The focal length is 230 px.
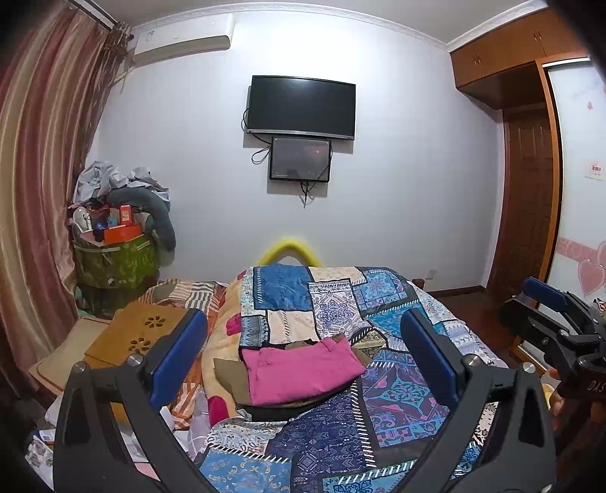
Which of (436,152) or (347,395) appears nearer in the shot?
(347,395)

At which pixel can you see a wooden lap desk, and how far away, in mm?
[140,334], 571 mm

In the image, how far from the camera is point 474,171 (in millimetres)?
1712

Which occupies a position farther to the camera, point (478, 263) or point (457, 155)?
point (478, 263)

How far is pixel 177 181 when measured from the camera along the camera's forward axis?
1.459m

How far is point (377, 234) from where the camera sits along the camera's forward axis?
1.740 m

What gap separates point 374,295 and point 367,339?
0.922 feet

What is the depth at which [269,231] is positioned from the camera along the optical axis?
1.635m

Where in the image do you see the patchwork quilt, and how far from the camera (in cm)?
[341,303], 83.6 cm

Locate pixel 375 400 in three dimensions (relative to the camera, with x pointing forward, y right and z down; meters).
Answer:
(0.366, 0.139, 0.305)

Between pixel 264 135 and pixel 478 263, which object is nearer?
pixel 264 135

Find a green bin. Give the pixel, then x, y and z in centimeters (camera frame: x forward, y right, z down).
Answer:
[114, 261], at (107.1, -116.2, 10.7)

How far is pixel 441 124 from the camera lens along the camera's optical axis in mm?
1565

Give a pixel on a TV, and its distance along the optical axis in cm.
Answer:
[301, 106], 136.8 cm

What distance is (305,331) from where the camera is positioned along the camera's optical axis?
727 millimetres

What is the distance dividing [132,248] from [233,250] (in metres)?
0.729

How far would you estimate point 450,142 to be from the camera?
5.301 feet

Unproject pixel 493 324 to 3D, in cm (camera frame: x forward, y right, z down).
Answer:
(143.7, 165.0, 69.4)

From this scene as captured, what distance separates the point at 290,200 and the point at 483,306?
6.923 ft

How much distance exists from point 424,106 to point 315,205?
128.5 cm

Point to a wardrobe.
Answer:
(530, 170)

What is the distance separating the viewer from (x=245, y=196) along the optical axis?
155.7cm
